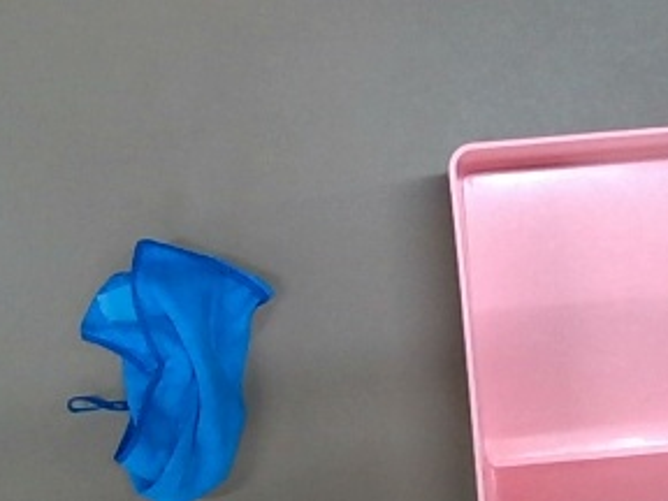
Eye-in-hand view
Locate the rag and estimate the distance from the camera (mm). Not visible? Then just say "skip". (177,367), 646 mm
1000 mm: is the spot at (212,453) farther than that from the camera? no
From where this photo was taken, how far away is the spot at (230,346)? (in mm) Roughly 655 mm.
